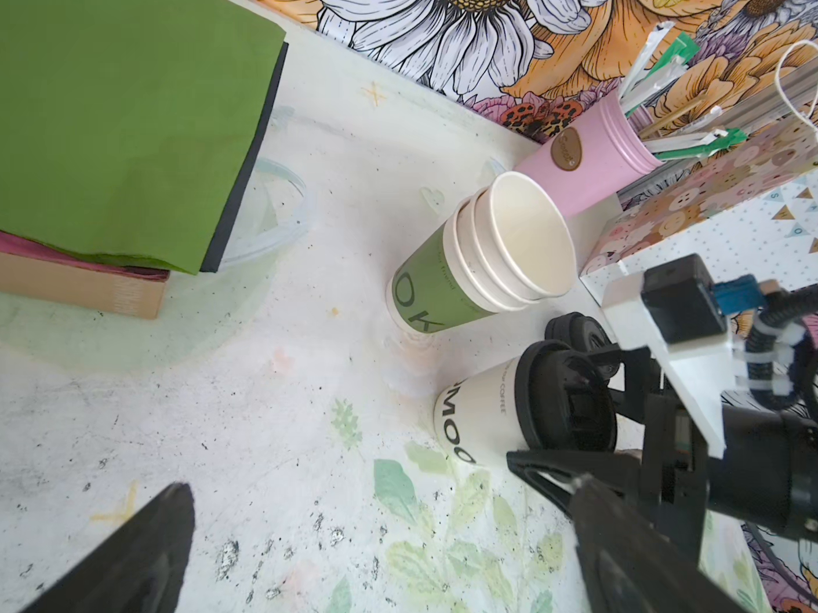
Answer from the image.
If the takeout coffee seen at (481,413) and the loose black lid seen at (575,329) were lined up directly in front of the lens without changing how far each is from it, which would be at least partly hidden, the takeout coffee seen at (481,413) or the loose black lid seen at (575,329)?
=> The loose black lid
Is nudging the takeout coffee seen at (481,413) to the right in the camera frame the way to close the gap between it and the gripper?
=> No
Sweeping right in the camera image, does the gripper travel toward or away from the loose black lid seen at (575,329)?
=> Toward
If you faced the camera, which of your ears, right or left, would be nearer to the loose black lid seen at (575,329)?
=> Left
